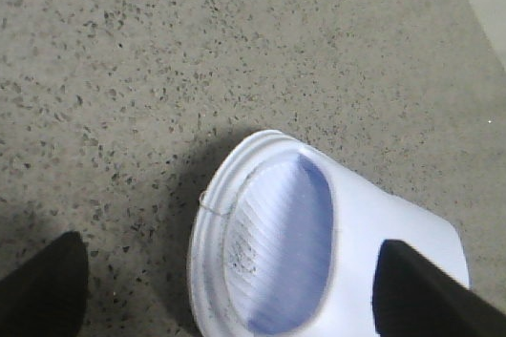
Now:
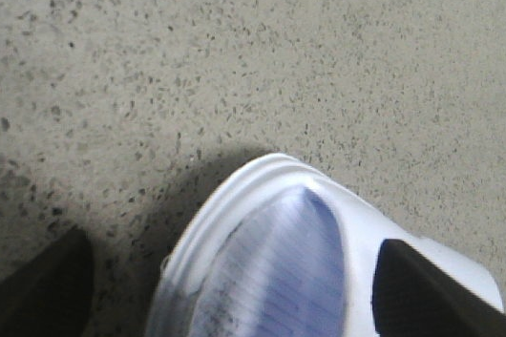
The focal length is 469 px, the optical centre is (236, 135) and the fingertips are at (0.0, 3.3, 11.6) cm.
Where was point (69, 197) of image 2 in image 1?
[125, 156]
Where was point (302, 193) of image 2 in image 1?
[297, 161]
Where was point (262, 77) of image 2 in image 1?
[258, 74]
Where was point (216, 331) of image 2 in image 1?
[240, 254]
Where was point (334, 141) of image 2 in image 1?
[319, 128]
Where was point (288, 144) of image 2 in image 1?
[283, 128]
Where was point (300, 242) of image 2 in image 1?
[297, 201]
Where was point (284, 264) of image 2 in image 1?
[287, 215]
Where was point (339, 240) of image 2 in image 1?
[330, 201]
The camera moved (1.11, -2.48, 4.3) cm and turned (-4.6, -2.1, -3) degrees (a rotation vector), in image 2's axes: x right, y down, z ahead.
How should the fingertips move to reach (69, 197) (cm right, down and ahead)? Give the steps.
Same point in image 1: (125, 156)
Lens distortion: small
Without the rotation = (125, 156) rotated by (4.6, 2.1, 3) degrees = (143, 113)
Parallax in y = 113 - 197 = -84 px
Pixels from centre = 113 - 135 = -22 px
Depth = (focal length * move down - pixels from centre * move ahead) / parallax = (469 * (-2.48) - (-22) * 4.3) / (-84) = (-1163.12 - (-94.6)) / (-84) = -1068.52 / (-84) = 12.7 cm
Right of the camera = (x - centre x) * depth / focal length = (69 - 236) * 12.7 / 469 = -4.5 cm
Down from the camera = (y - centre y) * depth / focal length = (197 - 135) * 12.7 / 469 = 1.7 cm
From the fingertips = (right, down, depth) - fingertips = (-4.5, 1.7, 12.7) - (0.0, 3.3, 11.6) = (-4.5, -1.6, 1.1) cm
Between the fingers? no
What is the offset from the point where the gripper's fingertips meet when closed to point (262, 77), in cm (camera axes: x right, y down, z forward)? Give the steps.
Same point in image 1: (258, 74)
Lens distortion: small
Without the rotation = (258, 74) rotated by (4.6, 2.1, 3) degrees = (280, 37)
Parallax in y = 37 - 77 = -40 px
Pixels from centre = 37 - 135 = -98 px
Depth = (focal length * move down - pixels from centre * move ahead) / parallax = (469 * (-2.48) - (-98) * 4.3) / (-40) = (-1163.12 - (-421.4)) / (-40) = -741.72 / (-40) = 18.5 cm
Right of the camera = (x - centre x) * depth / focal length = (262 - 236) * 18.5 / 469 = 1.0 cm
Down from the camera = (y - centre y) * depth / focal length = (77 - 135) * 18.5 / 469 = -2.3 cm
From the fingertips = (right, down, depth) - fingertips = (1.0, -2.3, 18.5) - (0.0, 3.3, 11.6) = (1.0, -5.6, 6.9) cm
Between the fingers? no
